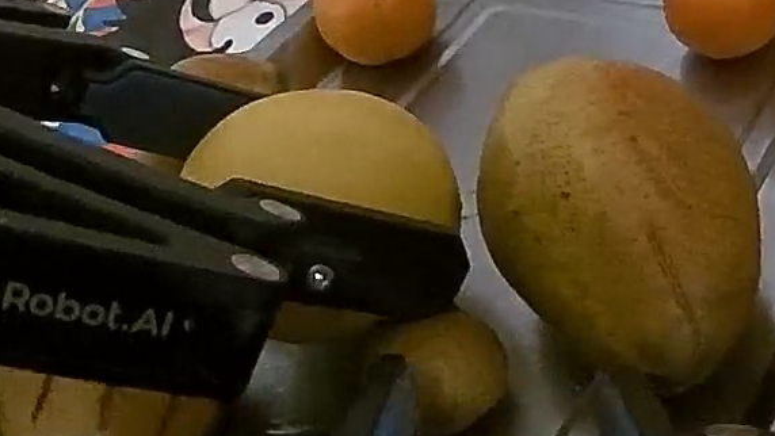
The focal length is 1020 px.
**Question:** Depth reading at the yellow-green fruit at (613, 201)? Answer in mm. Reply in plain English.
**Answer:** Somewhere near 179 millimetres.

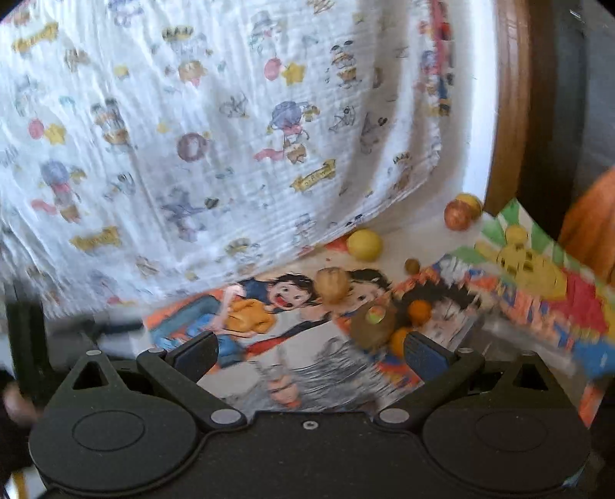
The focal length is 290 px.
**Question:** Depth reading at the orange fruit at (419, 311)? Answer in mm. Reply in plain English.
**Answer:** Somewhere near 361 millimetres.

